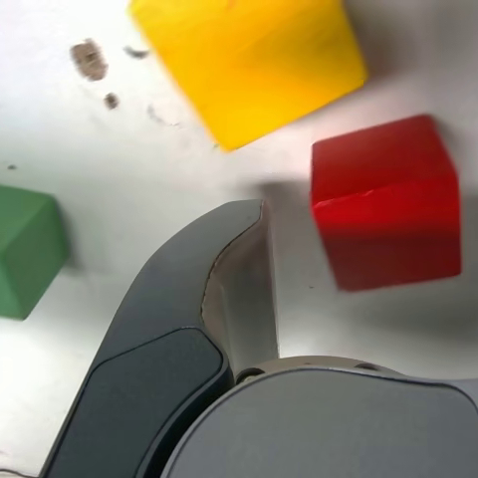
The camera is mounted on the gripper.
Let's figure out how wide the red cube located at (384, 199) is.

4.0 centimetres.

Would you say the yellow cube located at (249, 59) or the green cube located at (2, 246) is farther from the camera?

The green cube.

